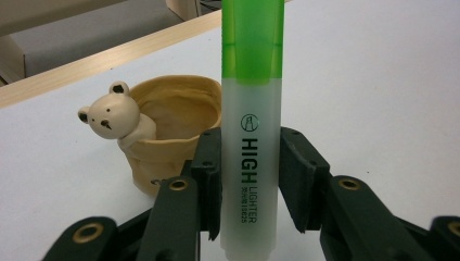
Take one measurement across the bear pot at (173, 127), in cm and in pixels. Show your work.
Physical size ≈ 7.7 cm
Edges: (122, 148), (205, 77)
Size in pixels = √((205 − 122)² + (148 − 77)²) = 109 px
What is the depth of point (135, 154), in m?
0.147
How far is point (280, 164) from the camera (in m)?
0.093
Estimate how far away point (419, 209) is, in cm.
18.3
